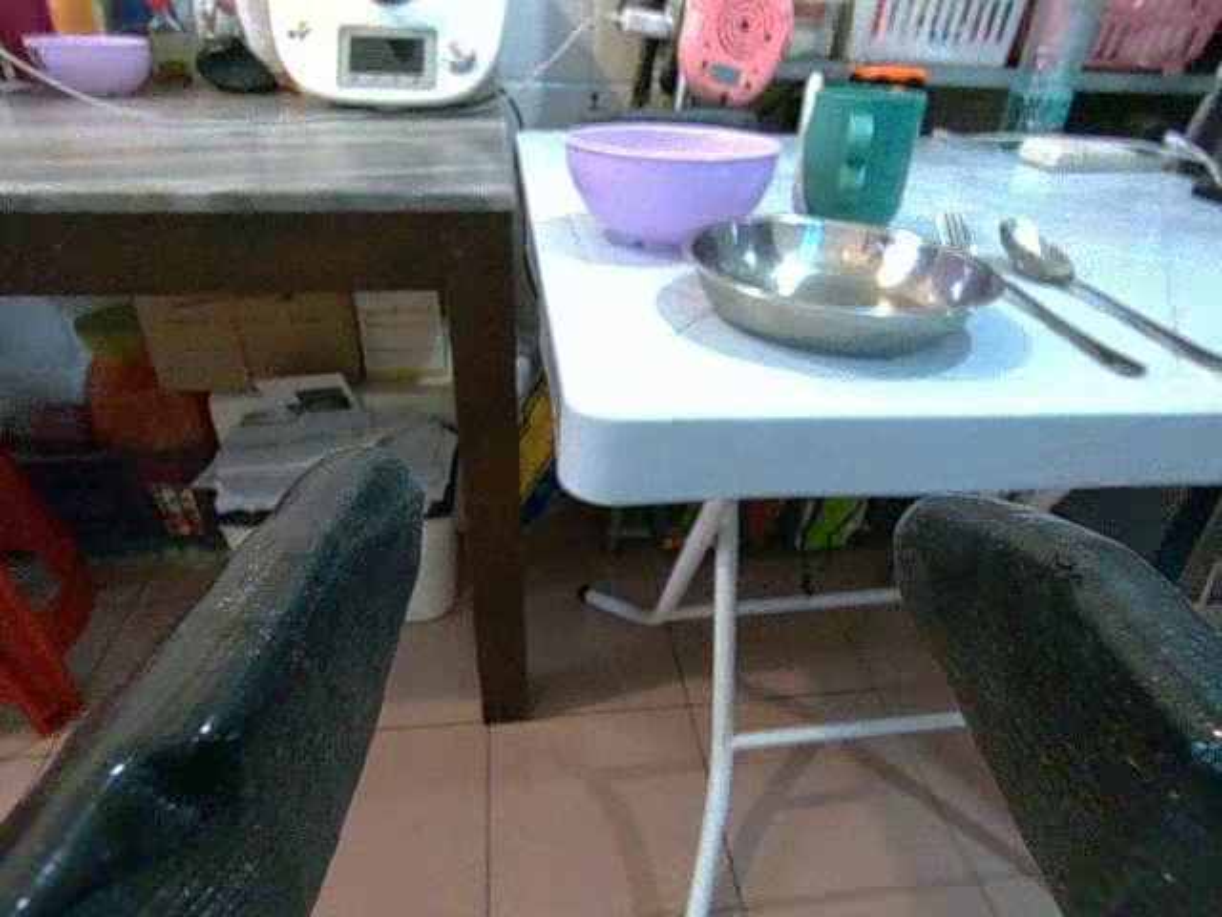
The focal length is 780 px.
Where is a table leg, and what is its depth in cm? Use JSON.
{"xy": [482, 247], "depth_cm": 70.1}
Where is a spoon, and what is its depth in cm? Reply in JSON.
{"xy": [1037, 258], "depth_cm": 49.2}
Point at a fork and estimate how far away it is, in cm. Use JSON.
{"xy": [951, 228], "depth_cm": 52.8}
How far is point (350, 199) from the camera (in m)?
0.648
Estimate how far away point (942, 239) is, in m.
0.527
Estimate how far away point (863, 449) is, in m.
0.328
